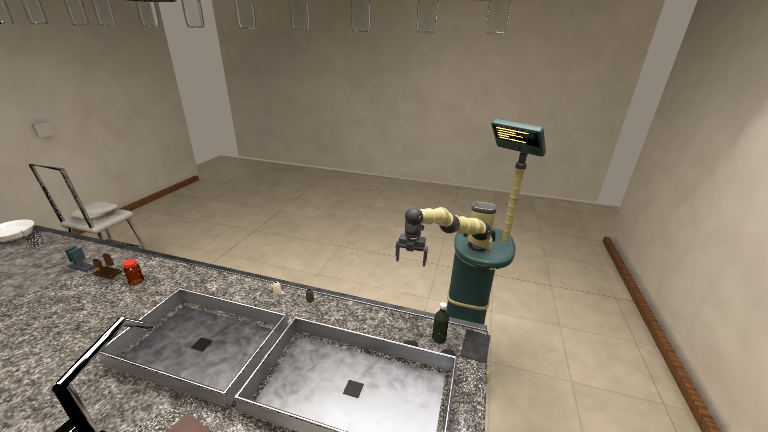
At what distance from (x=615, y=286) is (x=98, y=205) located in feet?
17.18

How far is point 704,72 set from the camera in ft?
9.87

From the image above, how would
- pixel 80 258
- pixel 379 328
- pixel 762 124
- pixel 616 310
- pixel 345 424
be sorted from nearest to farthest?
pixel 345 424, pixel 379 328, pixel 80 258, pixel 762 124, pixel 616 310

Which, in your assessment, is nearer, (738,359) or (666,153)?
(738,359)

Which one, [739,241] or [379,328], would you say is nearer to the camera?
[379,328]

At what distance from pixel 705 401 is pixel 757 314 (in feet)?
2.50

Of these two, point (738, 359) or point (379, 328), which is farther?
point (738, 359)

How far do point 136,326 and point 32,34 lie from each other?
4344 mm

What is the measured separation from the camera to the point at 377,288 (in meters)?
3.50

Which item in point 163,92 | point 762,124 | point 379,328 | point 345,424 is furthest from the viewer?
point 163,92

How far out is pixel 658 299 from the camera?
3.16m

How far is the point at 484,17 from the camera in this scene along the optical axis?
492.8cm

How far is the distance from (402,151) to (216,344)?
4975mm

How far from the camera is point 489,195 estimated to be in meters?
5.70

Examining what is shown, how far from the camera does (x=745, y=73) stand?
251.7cm

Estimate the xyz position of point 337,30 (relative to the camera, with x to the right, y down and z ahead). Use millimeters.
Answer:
(-755, -3013, 5580)

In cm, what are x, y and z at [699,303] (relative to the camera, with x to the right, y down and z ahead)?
(240.3, 66.7, 261.6)

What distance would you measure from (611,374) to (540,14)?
4521 mm

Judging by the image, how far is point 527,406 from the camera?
2401 millimetres

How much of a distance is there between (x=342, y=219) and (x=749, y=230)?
3.93m

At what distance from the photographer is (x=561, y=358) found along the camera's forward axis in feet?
9.11

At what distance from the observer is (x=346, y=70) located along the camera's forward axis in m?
5.82

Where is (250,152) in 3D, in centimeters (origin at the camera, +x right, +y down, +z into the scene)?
(-276.2, -131.4, 710.7)
